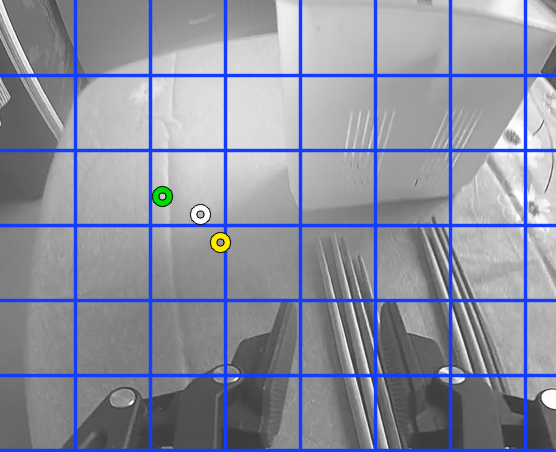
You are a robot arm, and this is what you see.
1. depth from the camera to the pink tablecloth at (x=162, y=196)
Approximately 26.3 centimeters.
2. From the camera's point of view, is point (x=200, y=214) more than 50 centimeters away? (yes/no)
No.
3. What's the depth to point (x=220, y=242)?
Approximately 24.0 centimeters.
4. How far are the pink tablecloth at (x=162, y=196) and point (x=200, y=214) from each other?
Approximately 4.0 centimeters.
